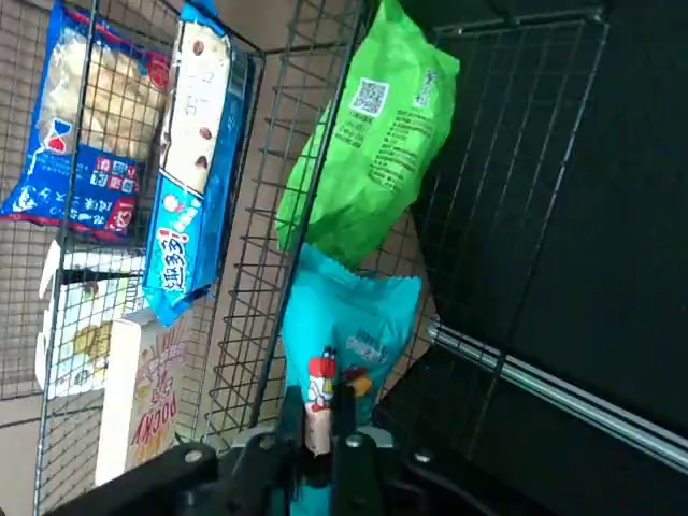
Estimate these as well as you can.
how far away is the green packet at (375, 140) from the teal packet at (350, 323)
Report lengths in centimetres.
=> roughly 8.6 centimeters
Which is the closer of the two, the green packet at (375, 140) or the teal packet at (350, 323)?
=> the teal packet
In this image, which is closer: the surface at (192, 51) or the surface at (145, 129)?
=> the surface at (192, 51)
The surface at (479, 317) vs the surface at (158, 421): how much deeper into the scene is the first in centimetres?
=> roughly 50.7 centimeters
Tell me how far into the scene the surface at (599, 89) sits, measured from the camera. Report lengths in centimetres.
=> roughly 46.7 centimeters
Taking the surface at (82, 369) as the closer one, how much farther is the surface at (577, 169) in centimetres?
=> roughly 10.4 centimeters
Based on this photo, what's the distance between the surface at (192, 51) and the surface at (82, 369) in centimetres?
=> roughly 34.7 centimeters
